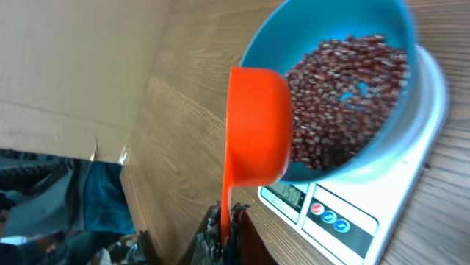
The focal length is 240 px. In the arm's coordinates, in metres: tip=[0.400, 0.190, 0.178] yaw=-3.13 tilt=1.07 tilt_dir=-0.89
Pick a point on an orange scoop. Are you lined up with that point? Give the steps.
Orange scoop: pixel (258, 140)
Spot straight below the gripper: (382, 216)
Error right in the image ≈ 0.010 m (measured in the arm's xy plane; from this camera angle, the point appears left of the landing spot)
Error up in the image ≈ 0.031 m
Image right, in the arm's axes = (cos(yaw), sin(yaw)) = (cos(-3.13), sin(-3.13)) = (-1.000, -0.012)
Image up, in the arm's axes = (-sin(yaw), cos(yaw)) = (0.012, -1.000)
Move = error right × image right + error up × image up = 0.010 × (-1.000, -0.012) + 0.031 × (0.012, -1.000) = (-0.010, -0.031) m
Goal = tip + move = (0.400, 0.190) + (-0.010, -0.031) = (0.390, 0.159) m
Distance to move = √((-0.010)² + (-0.031)²) = 0.033 m
Lined up (within 0.02 m)? 0.033 ≥ 0.02, so no
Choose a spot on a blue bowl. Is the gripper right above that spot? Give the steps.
Blue bowl: pixel (307, 21)
Spot straight below the gripper: (382, 216)
Error right in the image ≈ -0.016 m
Error up in the image ≈ 0.180 m
Image right, in the arm's axes = (cos(yaw), sin(yaw)) = (cos(-3.13), sin(-3.13)) = (-1.000, -0.012)
Image up, in the arm's axes = (-sin(yaw), cos(yaw)) = (0.012, -1.000)
Move = error right × image right + error up × image up = -0.016 × (-1.000, -0.012) + 0.180 × (0.012, -1.000) = (0.018, -0.180) m
Goal = tip + move = (0.400, 0.190) + (0.018, -0.180) = (0.418, 0.010) m
Distance to move = √(0.018² + (-0.180)²) = 0.181 m
Lined up (within 0.02 m)? 0.181 ≥ 0.02, so no
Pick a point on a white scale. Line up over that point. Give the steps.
White scale: pixel (341, 210)
Spot straight below the gripper: (382, 216)
Error right in the image ≈ -0.035 m
Error up in the image ≈ 0.005 m
Image right, in the arm's axes = (cos(yaw), sin(yaw)) = (cos(-3.13), sin(-3.13)) = (-1.000, -0.012)
Image up, in the arm's axes = (-sin(yaw), cos(yaw)) = (0.012, -1.000)
Move = error right × image right + error up × image up = -0.035 × (-1.000, -0.012) + 0.005 × (0.012, -1.000) = (0.035, -0.005) m
Goal = tip + move = (0.400, 0.190) + (0.035, -0.005) = (0.435, 0.185) m
Distance to move = √(0.035² + (-0.005)²) = 0.035 m
Lined up before moving (within 0.02 m)? 0.035 ≥ 0.02, so no
